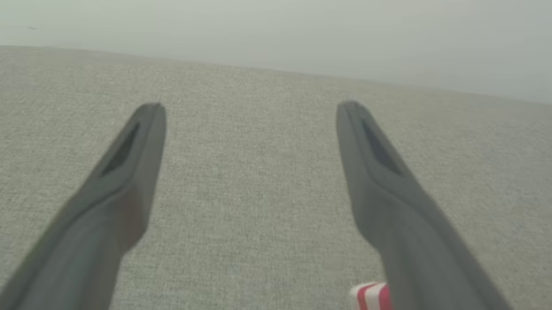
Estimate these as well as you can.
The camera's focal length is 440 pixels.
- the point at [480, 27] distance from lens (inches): 25.9
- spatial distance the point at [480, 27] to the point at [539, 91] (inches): 6.7
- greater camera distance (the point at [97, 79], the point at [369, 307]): point at [97, 79]
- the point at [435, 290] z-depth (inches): 2.6
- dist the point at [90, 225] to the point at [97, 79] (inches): 14.8
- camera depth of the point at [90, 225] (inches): 2.9
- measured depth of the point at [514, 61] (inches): 27.3
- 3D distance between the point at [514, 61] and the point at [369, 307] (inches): 24.1
